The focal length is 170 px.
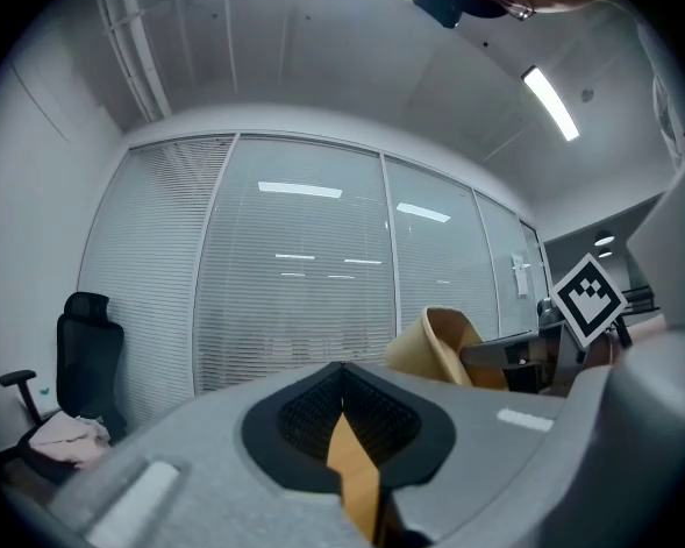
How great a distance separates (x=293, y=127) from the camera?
3.677ft

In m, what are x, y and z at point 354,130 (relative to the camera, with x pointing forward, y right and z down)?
(1.270, 0.101, -1.231)

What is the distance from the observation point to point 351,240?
1021mm

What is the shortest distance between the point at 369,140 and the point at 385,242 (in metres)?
0.966

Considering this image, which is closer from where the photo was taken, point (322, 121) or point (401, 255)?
point (401, 255)

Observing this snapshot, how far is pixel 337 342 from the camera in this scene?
0.868 meters

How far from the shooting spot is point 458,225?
132.9cm

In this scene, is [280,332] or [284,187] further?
[284,187]

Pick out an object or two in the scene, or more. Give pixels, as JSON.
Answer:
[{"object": "tilted container", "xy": [439, 343]}]

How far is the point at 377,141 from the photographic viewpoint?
1306mm

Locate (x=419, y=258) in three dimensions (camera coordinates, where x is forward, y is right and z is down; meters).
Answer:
(1.118, 0.513, -0.103)

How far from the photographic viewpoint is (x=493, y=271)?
134.7cm

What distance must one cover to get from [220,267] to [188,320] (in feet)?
1.035

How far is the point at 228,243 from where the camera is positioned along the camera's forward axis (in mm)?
833

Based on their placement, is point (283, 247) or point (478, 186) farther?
point (478, 186)

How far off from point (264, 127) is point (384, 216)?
115.4cm

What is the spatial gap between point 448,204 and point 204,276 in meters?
1.850

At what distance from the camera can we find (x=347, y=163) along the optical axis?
116.2cm
